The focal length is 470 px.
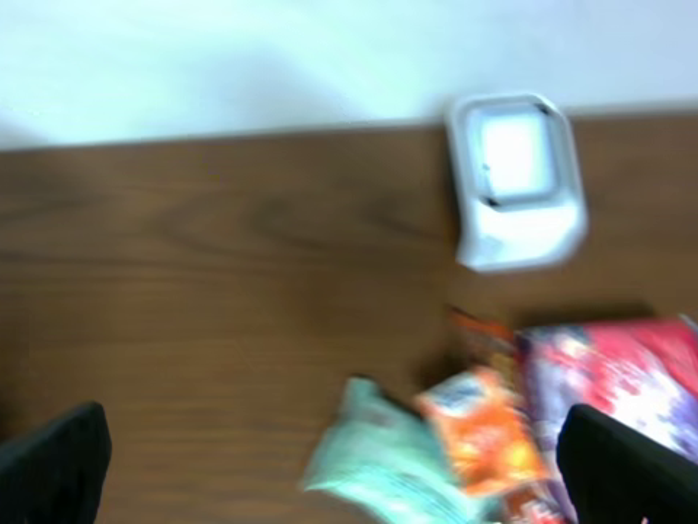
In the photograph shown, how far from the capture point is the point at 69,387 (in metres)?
0.36

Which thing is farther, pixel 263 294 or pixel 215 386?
pixel 263 294

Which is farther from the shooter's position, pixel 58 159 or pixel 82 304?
pixel 58 159

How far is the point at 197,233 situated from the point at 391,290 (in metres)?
0.18

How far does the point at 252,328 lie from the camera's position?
0.39m

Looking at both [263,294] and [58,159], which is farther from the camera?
[58,159]

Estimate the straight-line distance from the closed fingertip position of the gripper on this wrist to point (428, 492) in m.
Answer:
0.25

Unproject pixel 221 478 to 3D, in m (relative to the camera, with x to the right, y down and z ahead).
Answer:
(-0.093, 0.157, 0.339)

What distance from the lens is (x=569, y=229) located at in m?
0.37

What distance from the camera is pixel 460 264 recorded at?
0.42 m

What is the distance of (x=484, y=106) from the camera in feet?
1.23

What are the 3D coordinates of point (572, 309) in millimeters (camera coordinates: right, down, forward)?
(186, 39, 401)

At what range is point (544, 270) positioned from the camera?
16.35 inches

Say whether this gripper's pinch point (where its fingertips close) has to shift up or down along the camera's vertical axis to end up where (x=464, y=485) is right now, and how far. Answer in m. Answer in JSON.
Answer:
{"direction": "down", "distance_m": 0.107}

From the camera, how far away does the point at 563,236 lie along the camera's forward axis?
1.220ft

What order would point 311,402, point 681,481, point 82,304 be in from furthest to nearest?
1. point 82,304
2. point 311,402
3. point 681,481

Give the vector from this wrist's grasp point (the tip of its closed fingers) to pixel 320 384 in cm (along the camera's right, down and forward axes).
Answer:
(-1.8, 6.2, 27.5)

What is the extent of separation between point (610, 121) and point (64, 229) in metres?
0.54

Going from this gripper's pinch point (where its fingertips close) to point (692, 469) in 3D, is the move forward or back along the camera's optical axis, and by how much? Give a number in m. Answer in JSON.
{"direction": "back", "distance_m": 0.026}

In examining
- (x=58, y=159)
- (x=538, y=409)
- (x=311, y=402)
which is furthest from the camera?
(x=58, y=159)

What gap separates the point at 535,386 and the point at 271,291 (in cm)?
21.6

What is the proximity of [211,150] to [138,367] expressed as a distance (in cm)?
21.8

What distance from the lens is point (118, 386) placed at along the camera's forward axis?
364 millimetres

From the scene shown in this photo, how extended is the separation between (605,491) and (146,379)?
0.35 metres

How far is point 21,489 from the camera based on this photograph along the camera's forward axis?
7.0 centimetres

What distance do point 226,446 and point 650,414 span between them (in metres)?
0.29

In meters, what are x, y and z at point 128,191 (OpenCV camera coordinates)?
(-0.210, -0.067, 0.440)
